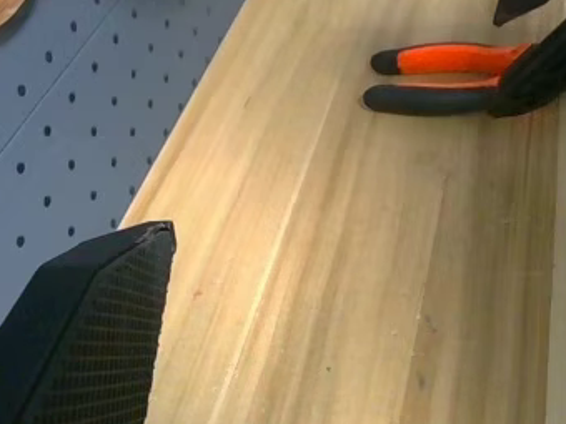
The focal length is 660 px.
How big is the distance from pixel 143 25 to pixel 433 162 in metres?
0.180

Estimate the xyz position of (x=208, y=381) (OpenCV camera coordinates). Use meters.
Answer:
(-0.032, 0.075, 0.299)

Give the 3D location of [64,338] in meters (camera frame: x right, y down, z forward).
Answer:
(-0.022, 0.013, 0.070)

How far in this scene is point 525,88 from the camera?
338 millimetres

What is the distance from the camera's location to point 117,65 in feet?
1.165

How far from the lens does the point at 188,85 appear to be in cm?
42.4

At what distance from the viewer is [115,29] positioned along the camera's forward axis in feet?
1.154

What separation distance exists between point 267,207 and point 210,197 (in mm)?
34

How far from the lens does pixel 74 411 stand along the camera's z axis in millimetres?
70

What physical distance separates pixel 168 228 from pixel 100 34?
26.3 cm

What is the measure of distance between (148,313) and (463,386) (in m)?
0.205

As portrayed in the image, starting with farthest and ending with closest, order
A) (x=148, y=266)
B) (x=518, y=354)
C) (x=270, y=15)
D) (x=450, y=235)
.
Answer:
(x=270, y=15), (x=450, y=235), (x=518, y=354), (x=148, y=266)

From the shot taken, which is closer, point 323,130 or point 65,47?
point 65,47

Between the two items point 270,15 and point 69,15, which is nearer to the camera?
point 69,15

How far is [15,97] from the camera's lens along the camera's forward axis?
0.969 feet

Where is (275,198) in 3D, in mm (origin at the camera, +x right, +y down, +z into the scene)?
(-3, -7, 358)

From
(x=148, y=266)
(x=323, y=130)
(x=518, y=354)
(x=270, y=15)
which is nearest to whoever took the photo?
(x=148, y=266)

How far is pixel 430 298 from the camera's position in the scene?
0.298 meters

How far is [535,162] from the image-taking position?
332 mm

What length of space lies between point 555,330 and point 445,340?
0.153 ft

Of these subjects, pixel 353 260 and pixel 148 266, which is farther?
pixel 353 260

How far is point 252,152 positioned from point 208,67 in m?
0.093

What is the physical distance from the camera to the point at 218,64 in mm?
446
